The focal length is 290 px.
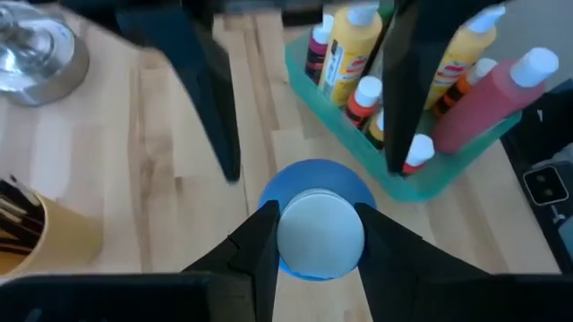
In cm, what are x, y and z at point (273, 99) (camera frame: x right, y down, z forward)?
(-2.2, -9.1, 41.4)

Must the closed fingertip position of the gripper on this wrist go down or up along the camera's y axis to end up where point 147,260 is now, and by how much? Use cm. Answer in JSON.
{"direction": "down", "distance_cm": 9.4}

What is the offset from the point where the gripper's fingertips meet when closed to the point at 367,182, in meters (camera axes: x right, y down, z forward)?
(0.092, 0.006, 0.269)

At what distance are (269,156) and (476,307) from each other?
34.8 cm

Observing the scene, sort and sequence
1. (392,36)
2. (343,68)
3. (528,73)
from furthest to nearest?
(343,68) > (528,73) > (392,36)

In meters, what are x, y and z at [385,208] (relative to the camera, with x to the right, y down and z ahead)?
(0.123, 0.057, 0.368)

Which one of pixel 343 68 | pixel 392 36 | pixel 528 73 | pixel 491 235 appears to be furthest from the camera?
pixel 491 235

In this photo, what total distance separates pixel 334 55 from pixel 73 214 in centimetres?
32.6

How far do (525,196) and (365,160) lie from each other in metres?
0.224

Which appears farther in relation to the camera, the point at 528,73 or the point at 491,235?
the point at 491,235

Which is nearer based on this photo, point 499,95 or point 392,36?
point 392,36

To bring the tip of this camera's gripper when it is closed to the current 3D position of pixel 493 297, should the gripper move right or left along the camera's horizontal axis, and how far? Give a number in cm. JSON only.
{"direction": "right", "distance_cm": 1.9}

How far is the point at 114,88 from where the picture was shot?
411 mm

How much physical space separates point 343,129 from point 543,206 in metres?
0.271

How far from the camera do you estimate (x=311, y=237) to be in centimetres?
8.8

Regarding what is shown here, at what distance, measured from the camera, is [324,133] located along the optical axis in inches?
15.75

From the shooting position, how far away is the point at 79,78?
406 millimetres

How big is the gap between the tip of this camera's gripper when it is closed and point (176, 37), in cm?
8.6

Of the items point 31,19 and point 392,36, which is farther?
point 31,19

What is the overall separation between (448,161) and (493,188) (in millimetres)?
68

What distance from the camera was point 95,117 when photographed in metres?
0.394

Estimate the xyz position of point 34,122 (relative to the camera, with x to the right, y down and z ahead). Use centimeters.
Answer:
(-34.5, -5.6, 38.8)

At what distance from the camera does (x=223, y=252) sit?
0.067m

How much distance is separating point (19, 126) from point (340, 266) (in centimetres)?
48.8

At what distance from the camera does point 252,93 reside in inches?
16.39

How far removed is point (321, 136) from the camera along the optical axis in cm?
39.9

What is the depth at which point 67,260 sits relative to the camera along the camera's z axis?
11.39 inches
